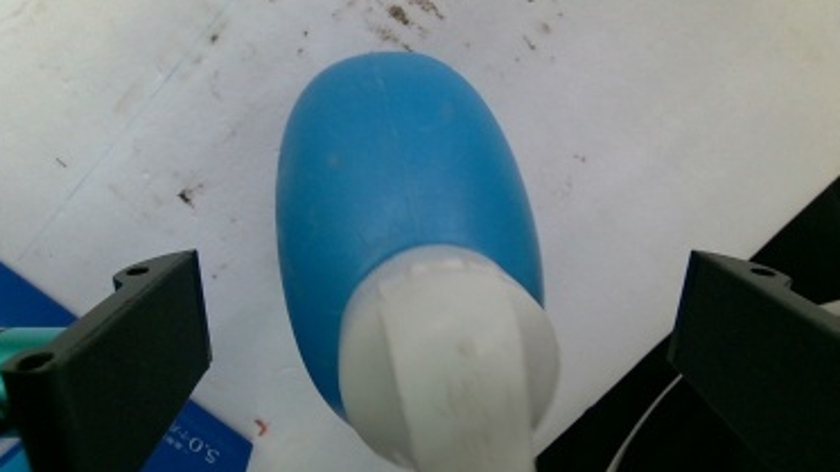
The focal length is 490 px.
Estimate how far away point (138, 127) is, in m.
0.231
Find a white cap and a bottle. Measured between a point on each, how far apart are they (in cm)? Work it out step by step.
White cap: at (450, 348), depth: about 6.3 cm
Bottle: at (409, 258), depth: about 7.5 cm
Offset in the image plane: about 1.3 cm
Depth offset = 7.5 - 6.3 = 1.2 cm
Total distance = sqrt(offset in the image plane^2 + depth offset^2) = sqrt(1.3^2 + 1.2^2) = 1.8 cm
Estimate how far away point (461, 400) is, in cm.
6.2
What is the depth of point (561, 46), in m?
0.241
